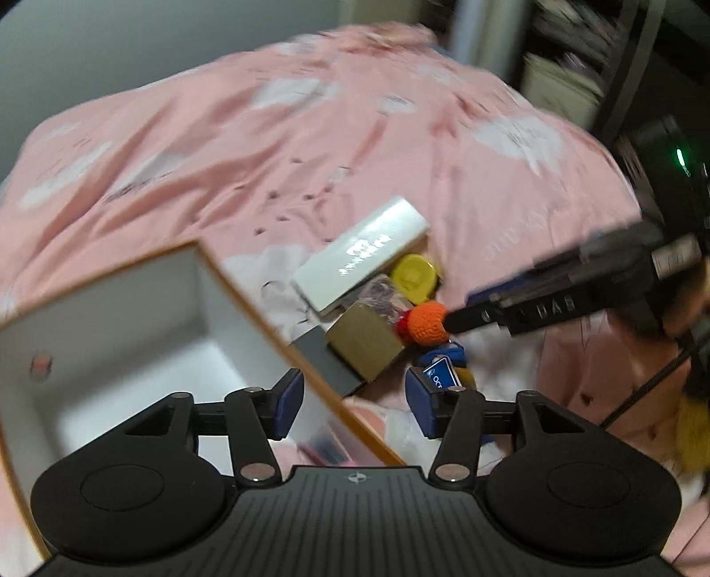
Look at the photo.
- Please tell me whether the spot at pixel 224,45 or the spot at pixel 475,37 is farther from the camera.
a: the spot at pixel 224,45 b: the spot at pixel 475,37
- b
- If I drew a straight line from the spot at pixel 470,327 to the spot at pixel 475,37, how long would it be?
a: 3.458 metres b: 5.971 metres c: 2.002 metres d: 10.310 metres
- a
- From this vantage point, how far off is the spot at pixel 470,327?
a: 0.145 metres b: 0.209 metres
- b
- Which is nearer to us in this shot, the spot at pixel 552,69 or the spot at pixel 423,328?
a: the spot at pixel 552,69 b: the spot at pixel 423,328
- b
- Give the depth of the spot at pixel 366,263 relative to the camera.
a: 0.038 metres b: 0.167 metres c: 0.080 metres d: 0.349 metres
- d
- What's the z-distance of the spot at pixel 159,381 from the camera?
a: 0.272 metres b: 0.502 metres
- a
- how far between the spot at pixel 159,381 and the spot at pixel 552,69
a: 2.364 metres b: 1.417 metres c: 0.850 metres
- a
